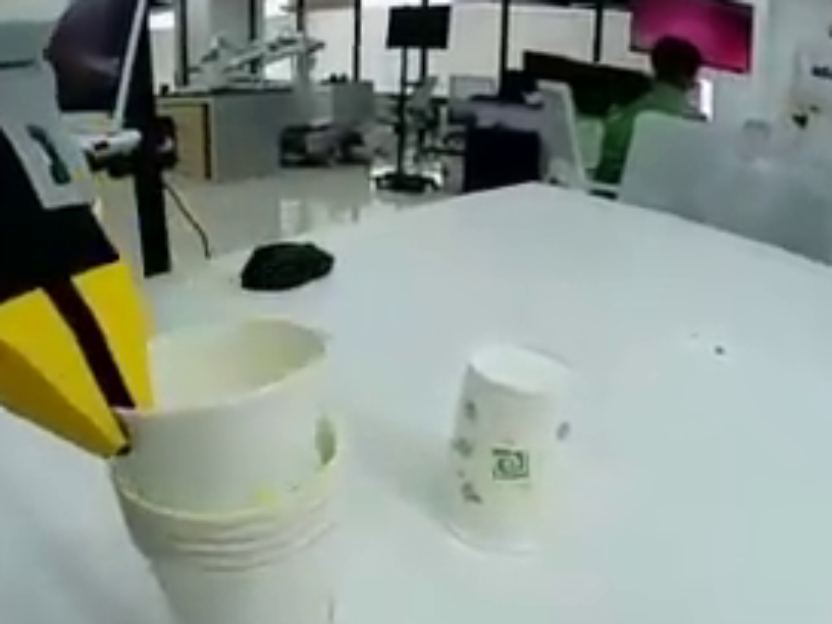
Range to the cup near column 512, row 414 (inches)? 11.1 inches
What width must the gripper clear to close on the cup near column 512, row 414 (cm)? 4.9 centimetres
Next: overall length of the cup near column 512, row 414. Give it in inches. 3.8 inches
